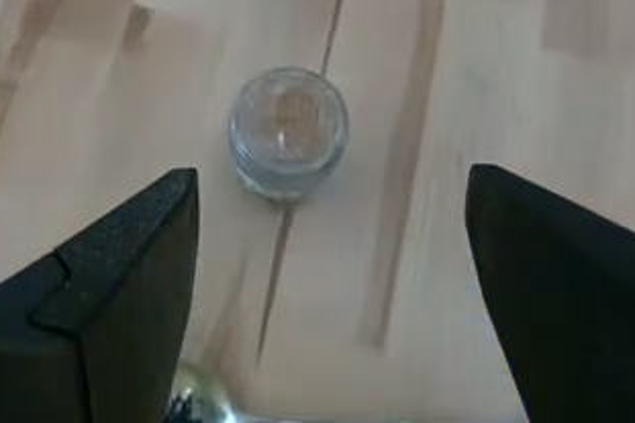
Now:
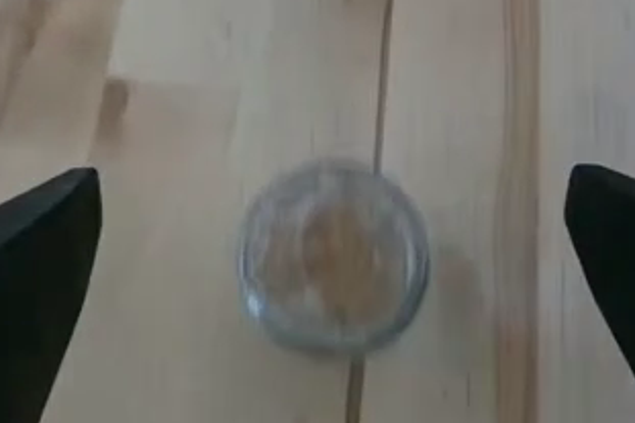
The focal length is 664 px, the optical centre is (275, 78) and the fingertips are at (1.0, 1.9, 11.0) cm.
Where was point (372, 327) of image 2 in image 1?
[311, 165]
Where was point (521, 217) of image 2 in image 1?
[408, 150]
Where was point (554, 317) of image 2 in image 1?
[419, 208]
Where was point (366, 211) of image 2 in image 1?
[317, 93]
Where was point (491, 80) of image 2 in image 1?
[404, 51]
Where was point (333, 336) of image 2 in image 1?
[287, 162]
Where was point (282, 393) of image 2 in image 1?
[236, 227]
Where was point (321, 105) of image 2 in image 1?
[286, 46]
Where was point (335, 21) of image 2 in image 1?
out of view
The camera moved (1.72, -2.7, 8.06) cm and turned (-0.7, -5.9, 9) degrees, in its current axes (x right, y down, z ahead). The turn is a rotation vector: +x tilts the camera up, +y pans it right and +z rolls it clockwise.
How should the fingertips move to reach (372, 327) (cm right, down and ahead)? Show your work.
Same point in image 1: (311, 165)
Lens distortion: small
Without the rotation = (311, 165) rotated by (0.7, 5.9, -9) degrees = (393, 146)
Disparity in y = 146 − 327 = -181 px
Pixels from centre = 146 − 78 = 68 px
Depth = (focal length × move down − pixels from centre × move ahead) ÷ disparity = (664 × (-2.7) − 68 × 8.06) ÷ (-181) = (-1792.8 − 548.08) ÷ (-181) = -2340.88 ÷ (-181) = 12.9 cm
Right of the camera = (x − centre x) × depth ÷ focal length = (372 − 275) × 12.9 ÷ 664 = 1.9 cm
Down from the camera = (y − centre y) × depth ÷ focal length = (327 − 78) × 12.9 ÷ 664 = 4.8 cm
Offset = (right, down, depth) − fingertips = (1.9, 4.8, 12.9) − (1.0, 1.9, 11.0) = (0.9, 2.9, 1.9) cm
Would closing now pinch that exact spot? no
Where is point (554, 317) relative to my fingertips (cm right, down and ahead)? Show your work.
Same point in image 1: (419, 208)
Lens distortion: small
Without the rotation = (419, 208) rotated by (0.7, 5.9, -9) degrees = (511, 173)
Disparity in y = 173 − 317 = -144 px
Pixels from centre = 173 − 78 = 95 px
Depth = (focal length × move down − pixels from centre × move ahead) ÷ disparity = (664 × (-2.7) − 95 × 8.06) ÷ (-144) = (-1792.8 − 765.7) ÷ (-144) = -2558.5 ÷ (-144) = 17.8 cm
Right of the camera = (x − centre x) × depth ÷ focal length = (554 − 275) × 17.8 ÷ 664 = 7.5 cm
Down from the camera = (y − centre y) × depth ÷ focal length = (317 − 78) × 17.8 ÷ 664 = 6.4 cm
Offset = (right, down, depth) − fingertips = (7.5, 6.4, 17.8) − (1.0, 1.9, 11.0) = (6.5, 4.5, 6.8) cm
Would closing now pinch that exact spot? no
